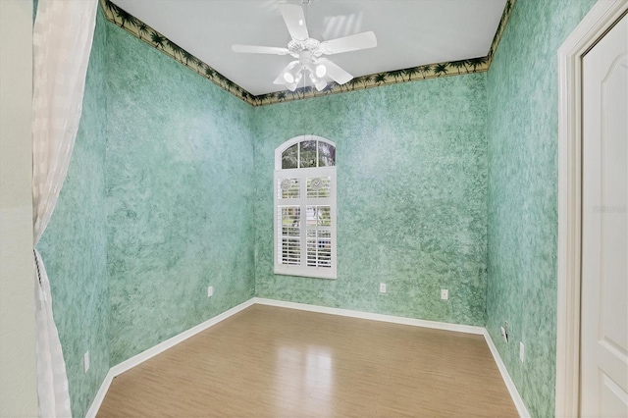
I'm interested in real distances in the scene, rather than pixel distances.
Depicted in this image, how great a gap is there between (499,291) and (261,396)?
2203 millimetres

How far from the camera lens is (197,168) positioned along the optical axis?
3.20m

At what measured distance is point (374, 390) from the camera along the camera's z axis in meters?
2.19

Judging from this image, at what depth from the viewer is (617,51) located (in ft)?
3.67

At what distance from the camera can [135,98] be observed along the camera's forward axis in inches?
98.6

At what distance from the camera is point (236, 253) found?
3.83 m

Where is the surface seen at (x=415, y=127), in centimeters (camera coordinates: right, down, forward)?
(121, -98, 338)

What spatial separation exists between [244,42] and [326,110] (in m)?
1.36

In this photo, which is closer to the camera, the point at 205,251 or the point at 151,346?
the point at 151,346

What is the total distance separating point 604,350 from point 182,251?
318 cm

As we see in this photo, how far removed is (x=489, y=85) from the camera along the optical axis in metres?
3.01

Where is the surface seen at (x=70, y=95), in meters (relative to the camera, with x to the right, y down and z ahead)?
(-0.90, -0.42, 1.04)

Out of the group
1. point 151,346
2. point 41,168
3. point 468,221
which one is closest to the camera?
point 41,168

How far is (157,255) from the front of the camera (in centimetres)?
271

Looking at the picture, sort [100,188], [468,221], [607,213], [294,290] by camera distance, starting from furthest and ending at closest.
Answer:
[294,290], [468,221], [100,188], [607,213]

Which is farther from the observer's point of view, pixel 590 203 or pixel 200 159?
pixel 200 159

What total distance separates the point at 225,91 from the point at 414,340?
370 cm

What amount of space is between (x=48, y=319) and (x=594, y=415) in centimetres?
227

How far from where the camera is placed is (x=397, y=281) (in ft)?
11.3

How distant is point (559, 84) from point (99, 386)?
11.4 ft

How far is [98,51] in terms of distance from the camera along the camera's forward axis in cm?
210

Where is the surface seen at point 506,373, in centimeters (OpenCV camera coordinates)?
(155, 132, 228)

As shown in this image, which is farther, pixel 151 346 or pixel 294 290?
pixel 294 290
